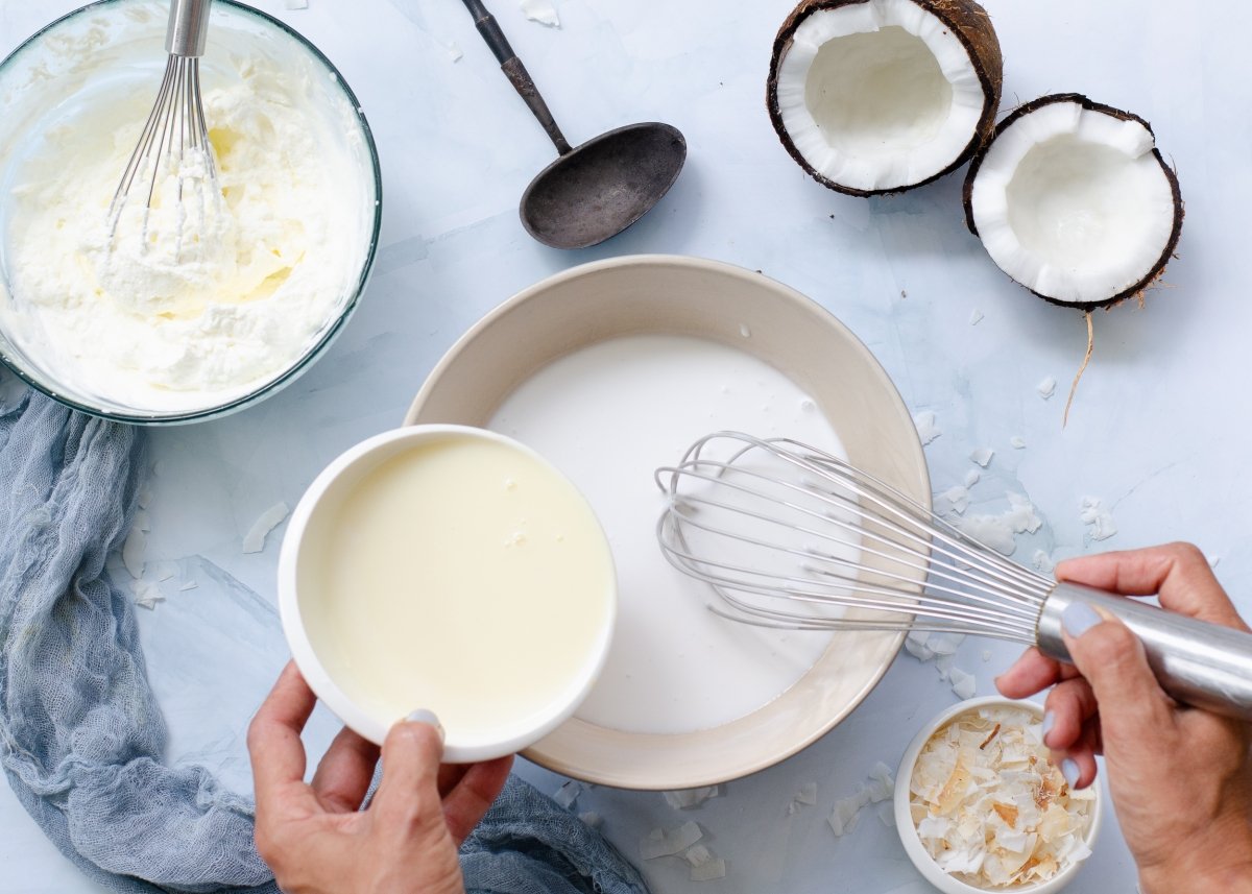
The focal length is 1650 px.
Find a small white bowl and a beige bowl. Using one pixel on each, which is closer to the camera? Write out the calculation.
Small white bowl: at (320, 632), depth ≈ 73.0 cm
Beige bowl: at (770, 342), depth ≈ 83.7 cm
Depths: 73.0 < 83.7
Closer: small white bowl
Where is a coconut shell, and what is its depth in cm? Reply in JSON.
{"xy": [1159, 161], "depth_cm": 84.2}
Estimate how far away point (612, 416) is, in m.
0.849
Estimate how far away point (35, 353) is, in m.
0.851
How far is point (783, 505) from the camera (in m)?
0.841
